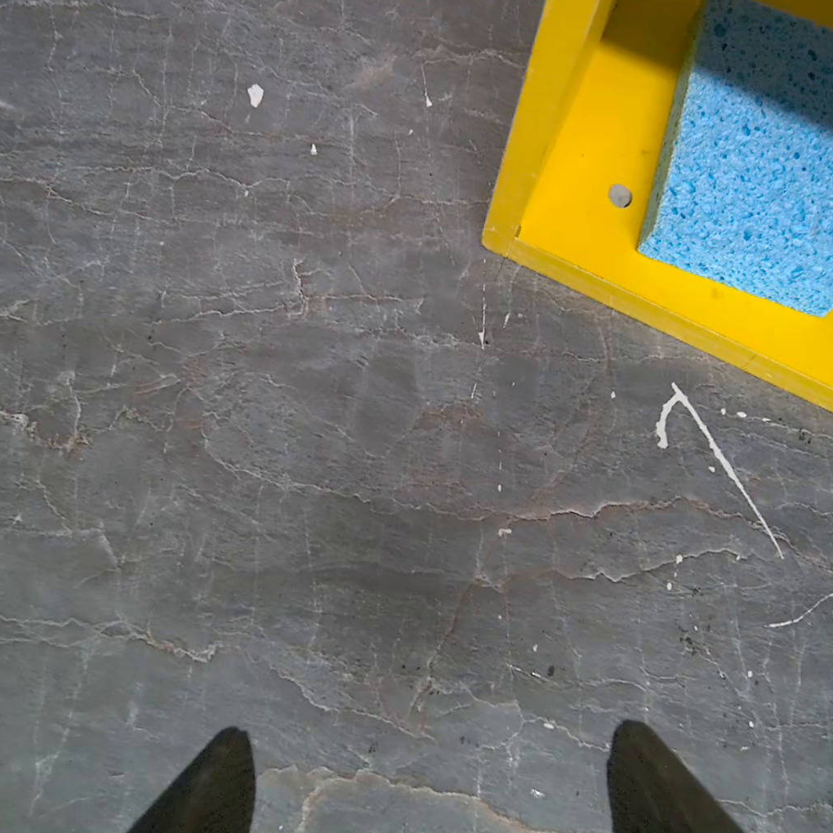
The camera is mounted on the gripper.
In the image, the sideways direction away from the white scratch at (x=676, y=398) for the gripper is left.
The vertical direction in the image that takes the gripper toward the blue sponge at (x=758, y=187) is up.
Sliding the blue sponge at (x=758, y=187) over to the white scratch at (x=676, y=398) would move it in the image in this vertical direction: down.
